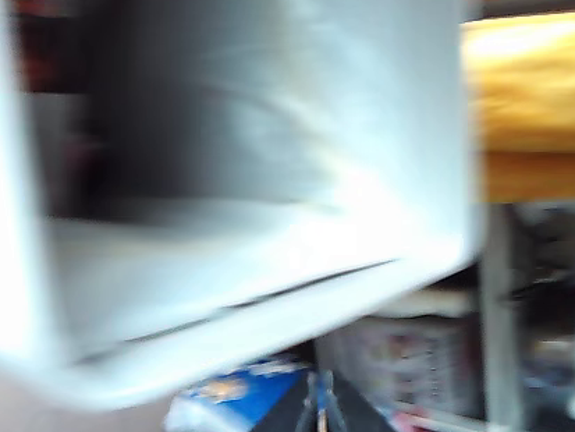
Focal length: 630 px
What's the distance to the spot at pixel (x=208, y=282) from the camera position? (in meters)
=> 0.190
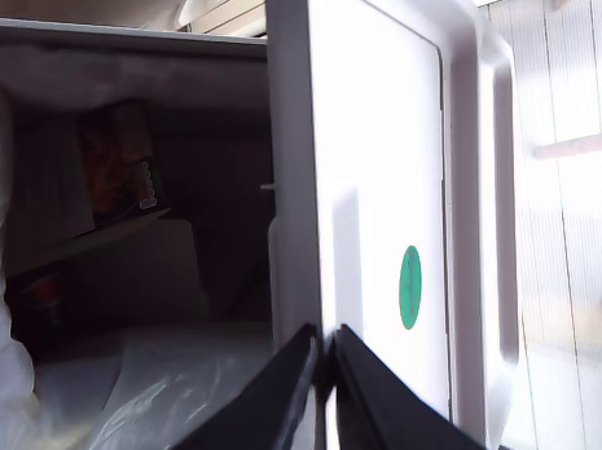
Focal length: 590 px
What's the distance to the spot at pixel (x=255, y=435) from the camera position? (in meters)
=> 0.085
